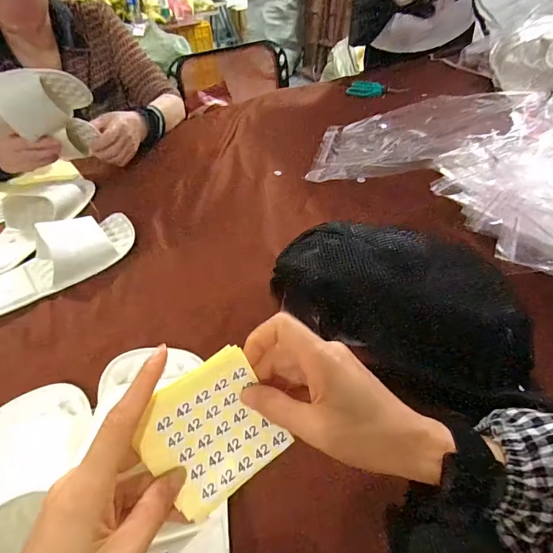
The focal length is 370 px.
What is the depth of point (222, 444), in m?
0.24
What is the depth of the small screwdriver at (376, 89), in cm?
91.8
